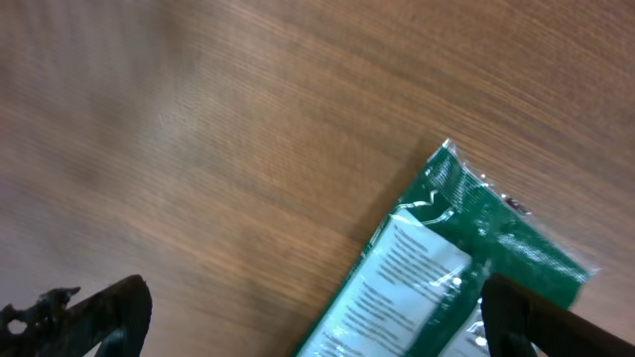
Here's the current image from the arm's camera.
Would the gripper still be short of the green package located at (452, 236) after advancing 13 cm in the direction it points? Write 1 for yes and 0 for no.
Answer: 0
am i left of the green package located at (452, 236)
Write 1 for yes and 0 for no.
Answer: 1
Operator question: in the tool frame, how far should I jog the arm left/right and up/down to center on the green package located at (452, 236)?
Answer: right: 7.7 cm and down: 3.7 cm
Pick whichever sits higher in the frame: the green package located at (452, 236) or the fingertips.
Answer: the green package located at (452, 236)
